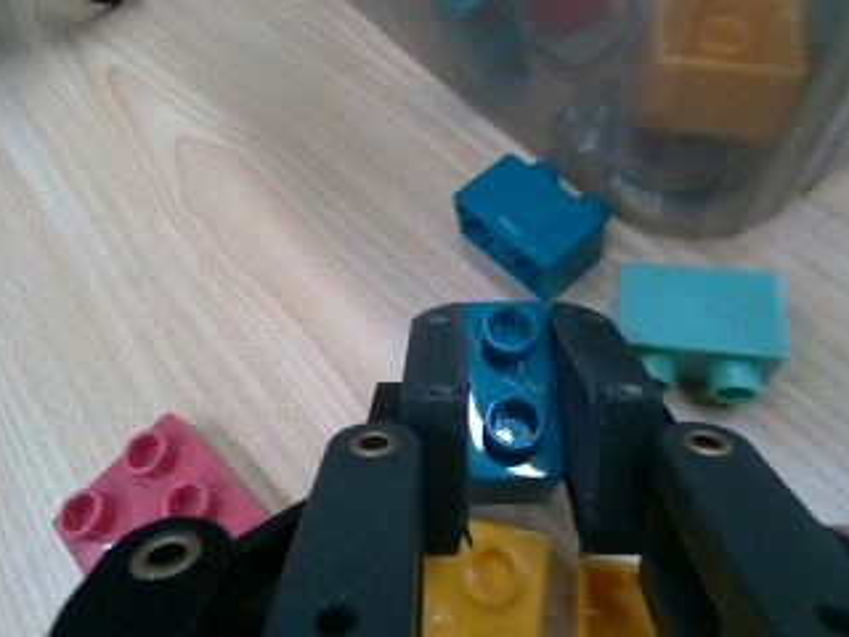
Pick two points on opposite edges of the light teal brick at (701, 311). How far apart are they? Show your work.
Real size ≈ 2.4 cm
Edge pixels: (696, 387), (705, 270)
Size in the image = sqrt((705 - 696)^2 + (387 - 270)^2) = 117 px
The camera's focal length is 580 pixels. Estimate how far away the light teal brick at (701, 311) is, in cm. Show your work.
Distance from the camera = focal length * real size / size in the image = 580 * 2.4 / 117 = 11.9 cm
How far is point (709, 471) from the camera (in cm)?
6.2
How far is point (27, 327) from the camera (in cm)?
15.9
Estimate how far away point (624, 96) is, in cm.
10.7
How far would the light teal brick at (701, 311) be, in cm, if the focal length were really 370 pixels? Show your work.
Distance from the camera = focal length * real size / size in the image = 370 * 2.4 / 117 = 7.6 cm
